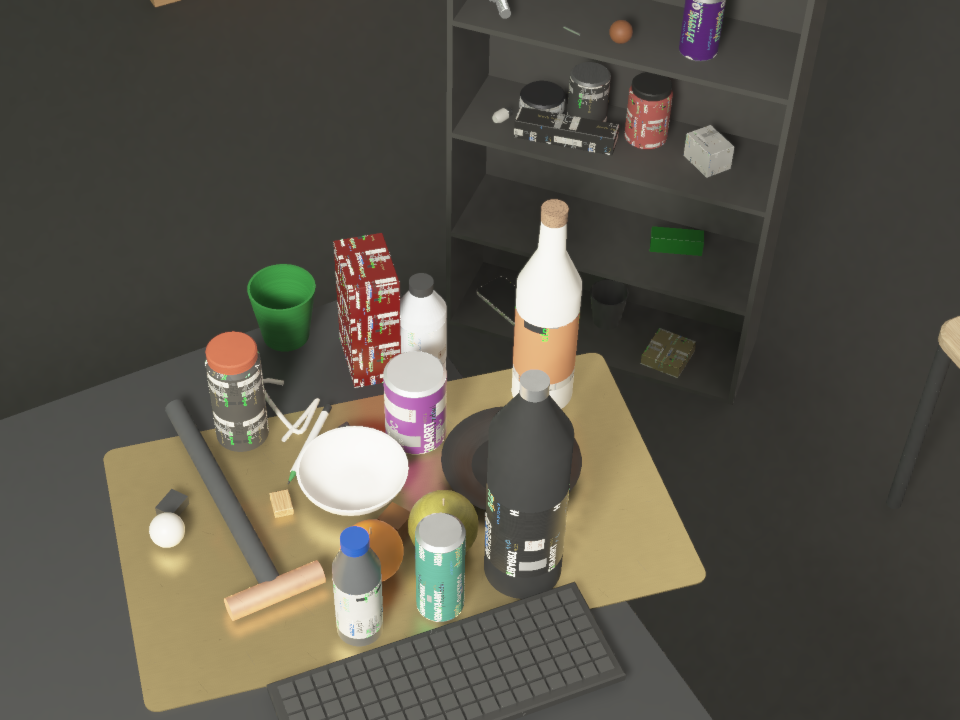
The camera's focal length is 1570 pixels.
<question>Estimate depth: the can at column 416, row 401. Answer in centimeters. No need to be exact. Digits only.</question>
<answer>181</answer>
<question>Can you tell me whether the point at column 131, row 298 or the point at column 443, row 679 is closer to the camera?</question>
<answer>point at column 443, row 679</answer>
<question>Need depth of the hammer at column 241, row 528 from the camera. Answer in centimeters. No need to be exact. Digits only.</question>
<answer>177</answer>
